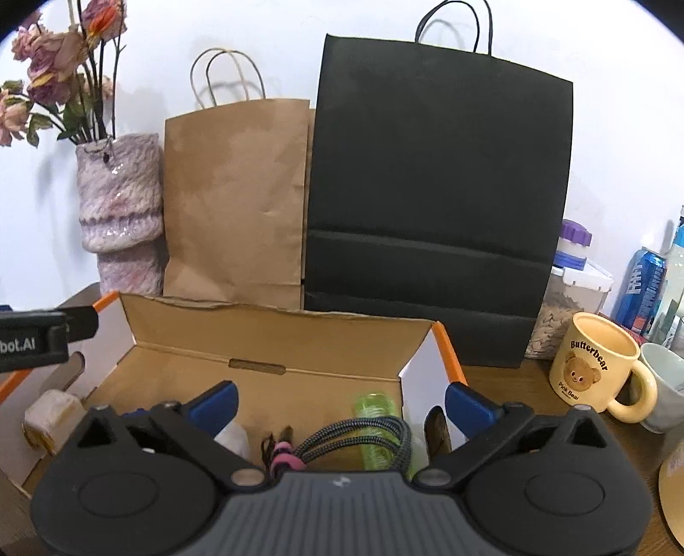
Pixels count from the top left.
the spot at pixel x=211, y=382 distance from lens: 0.28 m
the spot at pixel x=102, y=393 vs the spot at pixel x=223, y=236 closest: the spot at pixel x=102, y=393
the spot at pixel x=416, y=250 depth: 0.29 m
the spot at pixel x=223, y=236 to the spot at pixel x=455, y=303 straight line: 0.27 m
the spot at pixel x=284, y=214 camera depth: 0.34 m
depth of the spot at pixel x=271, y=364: 0.30 m
